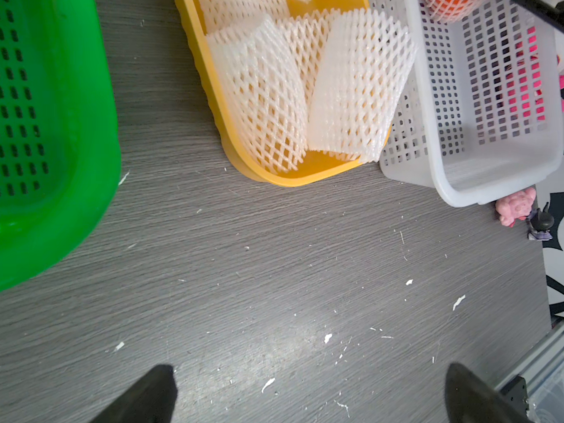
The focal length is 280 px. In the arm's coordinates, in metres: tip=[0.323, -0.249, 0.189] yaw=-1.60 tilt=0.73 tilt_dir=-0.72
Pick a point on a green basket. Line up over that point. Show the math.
Green basket: at (8, 155)
Where the gripper would land: (206, 298)
Gap right in the picture ≈ -0.127 m
Gap up in the picture ≈ 0.099 m
Picture right, in the arm's axes = (cos(yaw), sin(yaw)) = (cos(-1.60), sin(-1.60)) = (-0.029, -1.000)
Picture up, in the arm's axes = (-sin(yaw), cos(yaw)) = (1.000, -0.029)
Move = gap right * picture right + gap up * picture up = -0.127 * (-0.029, -1.000) + 0.099 * (1.000, -0.029) = (0.103, 0.124) m
Target = tip + move = (0.323, -0.249) + (0.103, 0.124) = (0.426, -0.125) m
Distance to move = sqrt(0.103^2 + 0.124^2) = 0.161 m
Already lined up (within 0.02 m)? 0.161 >= 0.02, so no
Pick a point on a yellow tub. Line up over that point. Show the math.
Yellow tub: at (324, 1)
Where the gripper would land: (206, 298)
Gap right in the picture ≈ 0.093 m
Gap up in the picture ≈ 0.257 m
Picture right, in the arm's axes = (cos(yaw), sin(yaw)) = (cos(-1.60), sin(-1.60)) = (-0.029, -1.000)
Picture up, in the arm's axes = (-sin(yaw), cos(yaw)) = (1.000, -0.029)
Move = gap right * picture right + gap up * picture up = 0.093 * (-0.029, -1.000) + 0.257 * (1.000, -0.029) = (0.254, -0.100) m
Target = tip + move = (0.323, -0.249) + (0.254, -0.100) = (0.577, -0.349) m
Distance to move = sqrt(0.254^2 + (-0.100)^2) = 0.273 m
Already lined up (within 0.02 m)? 0.273 >= 0.02, so no
